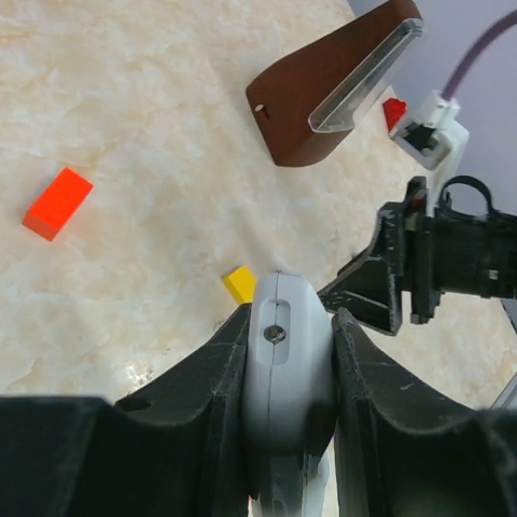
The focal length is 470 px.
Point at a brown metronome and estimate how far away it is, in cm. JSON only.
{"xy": [313, 92], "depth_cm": 48.3}
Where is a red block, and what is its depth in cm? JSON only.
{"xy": [57, 204], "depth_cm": 34.9}
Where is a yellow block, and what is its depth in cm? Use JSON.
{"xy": [238, 280], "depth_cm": 44.3}
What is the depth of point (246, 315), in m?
0.13
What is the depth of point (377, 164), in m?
0.67
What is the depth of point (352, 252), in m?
0.57
